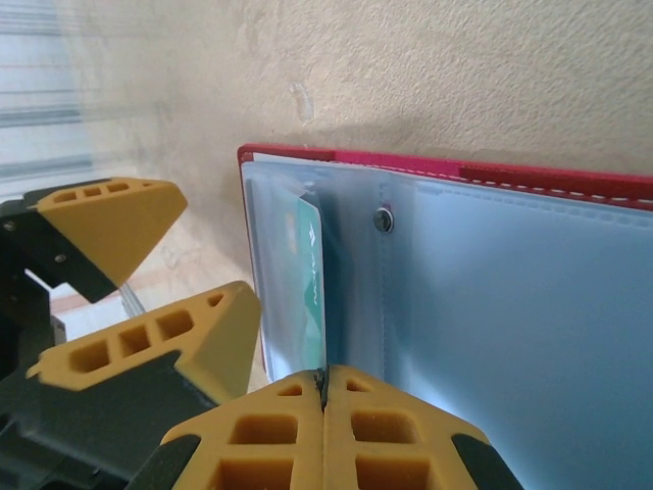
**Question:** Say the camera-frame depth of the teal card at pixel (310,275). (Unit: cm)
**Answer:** About 9.6 centimetres from the camera.

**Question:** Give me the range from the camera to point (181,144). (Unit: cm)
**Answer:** Maybe 23.0 centimetres.

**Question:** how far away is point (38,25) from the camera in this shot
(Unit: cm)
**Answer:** 53.9 centimetres.

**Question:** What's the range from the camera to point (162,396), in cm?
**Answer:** Looks like 10.7 centimetres.

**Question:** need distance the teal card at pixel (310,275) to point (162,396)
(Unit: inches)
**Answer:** About 2.1 inches, straight-line.

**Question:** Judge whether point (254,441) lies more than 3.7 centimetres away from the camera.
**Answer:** yes

